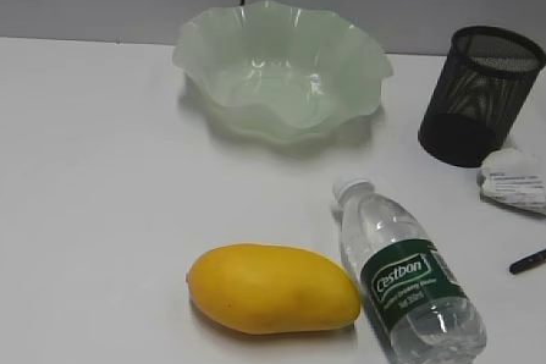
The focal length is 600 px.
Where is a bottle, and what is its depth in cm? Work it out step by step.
Pixel: (433, 324)
Edge pixels: (366, 293), (437, 254)
Apparent span = sqrt((437 - 366)^2 + (293 - 254)^2) = 81 px
Actual span ≈ 5.6 cm
Depth = focal length * actual span / apparent span = 600 * 5.6 / 81 = 41.5 cm
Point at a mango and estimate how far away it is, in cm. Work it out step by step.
Pixel: (255, 290)
Edge pixels: (189, 289), (356, 289)
Apparent span = 356 - 189 = 167 px
Actual span ≈ 11.6 cm
Depth = focal length * actual span / apparent span = 600 * 11.6 / 167 = 41.7 cm
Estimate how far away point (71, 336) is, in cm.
41.7
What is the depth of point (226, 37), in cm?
63.6
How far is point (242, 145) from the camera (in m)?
0.574
